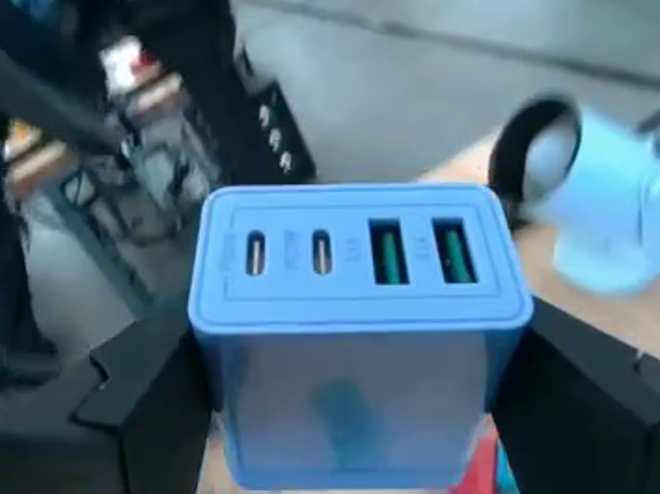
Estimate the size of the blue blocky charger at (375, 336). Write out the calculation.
Physical size ≈ 4.2 cm
Edges: (198, 339), (519, 334)
Size in the image = √((519 − 198)² + (339 − 334)²) = 321 px
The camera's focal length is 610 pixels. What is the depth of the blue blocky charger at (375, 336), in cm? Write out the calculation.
Distance from the camera = focal length × physical size ÷ size in the image = 610 × 4.2 ÷ 321 = 8.0 cm
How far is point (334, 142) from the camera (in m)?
2.989
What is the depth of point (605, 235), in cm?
55.6
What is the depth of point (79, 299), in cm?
247.7
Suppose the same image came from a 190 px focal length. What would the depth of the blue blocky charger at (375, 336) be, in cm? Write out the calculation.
Distance from the camera = focal length × physical size ÷ size in the image = 190 × 4.2 ÷ 321 = 2.5 cm
